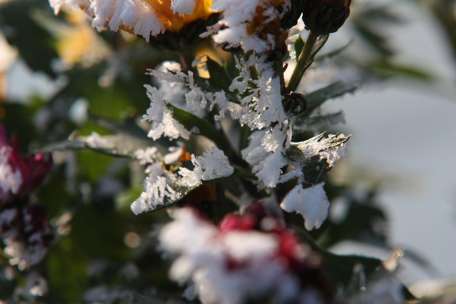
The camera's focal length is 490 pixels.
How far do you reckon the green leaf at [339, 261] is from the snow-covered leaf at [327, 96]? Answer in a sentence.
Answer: The green leaf at [339, 261] and the snow-covered leaf at [327, 96] are 0.055 m apart.
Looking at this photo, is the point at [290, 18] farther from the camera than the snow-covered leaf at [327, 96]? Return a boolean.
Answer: false
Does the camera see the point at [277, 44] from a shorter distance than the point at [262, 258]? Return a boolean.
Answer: false
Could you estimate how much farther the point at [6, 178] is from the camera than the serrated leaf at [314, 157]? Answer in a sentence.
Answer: The depth gap between the serrated leaf at [314, 157] and the farther point at [6, 178] is 0.040 m.
